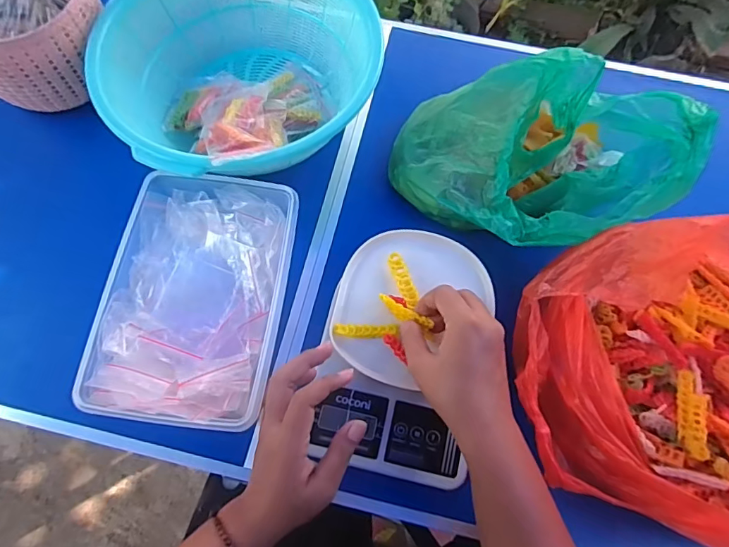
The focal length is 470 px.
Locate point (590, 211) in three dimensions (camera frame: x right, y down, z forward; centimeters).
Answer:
(24.4, -6.7, 50.4)

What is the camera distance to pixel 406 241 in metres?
0.473

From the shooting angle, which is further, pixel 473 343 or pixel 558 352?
pixel 558 352

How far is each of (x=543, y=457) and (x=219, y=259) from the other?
34.0 cm

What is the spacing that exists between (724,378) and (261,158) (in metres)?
0.468

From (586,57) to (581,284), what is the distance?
0.747 ft

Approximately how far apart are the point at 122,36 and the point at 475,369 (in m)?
0.525

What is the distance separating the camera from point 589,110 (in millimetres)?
513

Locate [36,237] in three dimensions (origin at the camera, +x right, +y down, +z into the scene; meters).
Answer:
(-0.364, -0.040, 0.518)

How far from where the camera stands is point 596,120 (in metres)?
0.524

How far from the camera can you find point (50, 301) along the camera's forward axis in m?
0.496

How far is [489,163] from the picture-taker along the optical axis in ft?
1.596

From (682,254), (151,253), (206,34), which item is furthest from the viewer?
(206,34)

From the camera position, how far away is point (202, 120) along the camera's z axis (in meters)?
0.531

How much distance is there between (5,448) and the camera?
1.019 metres

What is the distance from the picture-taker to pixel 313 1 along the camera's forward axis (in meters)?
0.570

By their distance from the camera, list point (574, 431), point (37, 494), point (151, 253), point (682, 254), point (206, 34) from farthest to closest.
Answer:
point (37, 494)
point (206, 34)
point (151, 253)
point (574, 431)
point (682, 254)

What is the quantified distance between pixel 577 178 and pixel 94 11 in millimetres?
556

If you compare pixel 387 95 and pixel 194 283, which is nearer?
pixel 194 283

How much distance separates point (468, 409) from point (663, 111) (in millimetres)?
370

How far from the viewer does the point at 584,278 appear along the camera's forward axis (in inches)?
16.25

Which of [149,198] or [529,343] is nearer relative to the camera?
[529,343]

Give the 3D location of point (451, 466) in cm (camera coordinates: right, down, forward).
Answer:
(7.9, 17.6, 42.5)
